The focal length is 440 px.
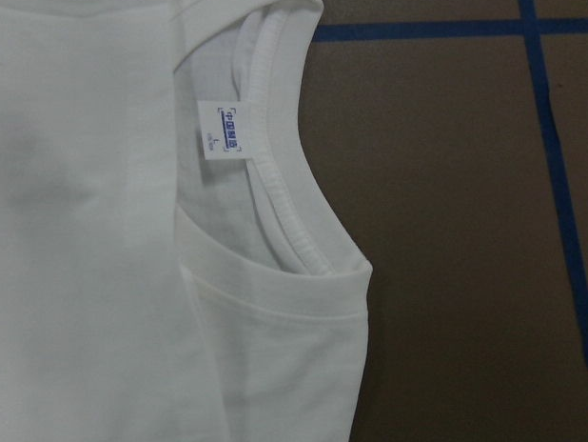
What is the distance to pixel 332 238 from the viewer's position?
222 mm

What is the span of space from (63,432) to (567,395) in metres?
0.246

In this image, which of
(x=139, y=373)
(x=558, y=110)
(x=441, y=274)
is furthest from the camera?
(x=558, y=110)

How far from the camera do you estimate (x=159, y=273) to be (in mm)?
211

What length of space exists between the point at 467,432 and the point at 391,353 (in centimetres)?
5.3

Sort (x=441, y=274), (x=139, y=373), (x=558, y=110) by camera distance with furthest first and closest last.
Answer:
(x=558, y=110)
(x=441, y=274)
(x=139, y=373)

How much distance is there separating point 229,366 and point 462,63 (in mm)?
206

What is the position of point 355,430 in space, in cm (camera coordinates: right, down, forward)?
(3.0, 10.1, 21.1)

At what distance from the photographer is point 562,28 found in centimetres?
25.8

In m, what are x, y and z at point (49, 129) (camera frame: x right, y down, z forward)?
(-0.120, -0.045, 0.216)

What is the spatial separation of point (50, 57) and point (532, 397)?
29.8 centimetres

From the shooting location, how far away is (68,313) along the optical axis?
0.208m

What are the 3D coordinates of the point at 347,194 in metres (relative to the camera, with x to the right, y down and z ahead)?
(0.028, -0.014, 0.229)

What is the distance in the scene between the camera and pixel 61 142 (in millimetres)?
216

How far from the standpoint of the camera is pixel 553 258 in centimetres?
23.4

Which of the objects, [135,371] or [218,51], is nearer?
[135,371]

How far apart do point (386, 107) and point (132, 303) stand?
0.165 meters

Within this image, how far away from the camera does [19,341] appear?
205mm

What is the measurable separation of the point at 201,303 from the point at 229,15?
5.94 inches

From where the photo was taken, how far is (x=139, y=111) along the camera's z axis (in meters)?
0.221

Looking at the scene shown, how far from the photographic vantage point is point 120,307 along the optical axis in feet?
0.686

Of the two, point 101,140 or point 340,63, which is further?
point 340,63

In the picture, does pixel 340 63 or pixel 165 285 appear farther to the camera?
pixel 340 63
